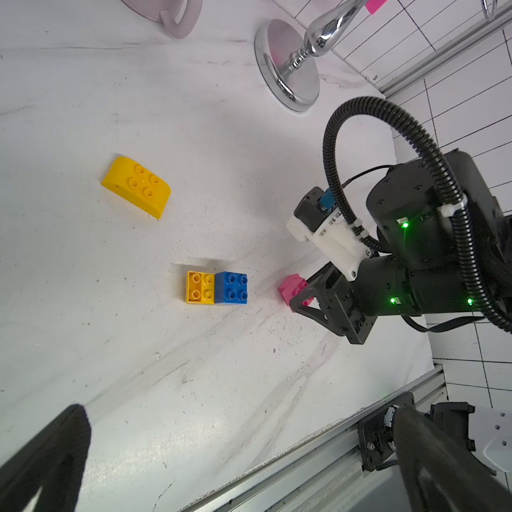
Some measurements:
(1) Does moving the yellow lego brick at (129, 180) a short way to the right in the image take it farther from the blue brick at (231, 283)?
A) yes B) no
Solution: B)
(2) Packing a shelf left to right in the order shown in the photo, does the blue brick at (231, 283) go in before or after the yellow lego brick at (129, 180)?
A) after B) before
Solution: A)
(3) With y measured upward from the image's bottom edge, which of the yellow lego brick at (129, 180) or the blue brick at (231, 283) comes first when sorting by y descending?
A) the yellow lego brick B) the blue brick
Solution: A)
